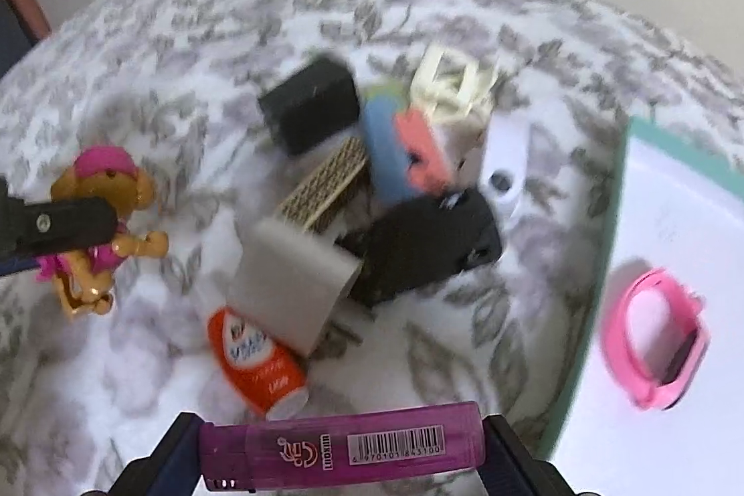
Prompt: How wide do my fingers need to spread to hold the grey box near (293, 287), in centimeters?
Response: That'd be about 4.3 centimeters.

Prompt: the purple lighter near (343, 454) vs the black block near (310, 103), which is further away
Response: That would be the black block.

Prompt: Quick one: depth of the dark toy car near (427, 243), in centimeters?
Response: About 16.0 centimeters from the camera.

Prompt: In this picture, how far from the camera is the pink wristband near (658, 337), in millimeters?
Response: The depth is 149 millimeters.

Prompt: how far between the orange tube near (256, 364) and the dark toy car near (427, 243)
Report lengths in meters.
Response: Roughly 0.082 meters.

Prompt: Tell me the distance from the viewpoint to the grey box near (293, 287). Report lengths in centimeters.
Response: Maybe 15.4 centimeters.

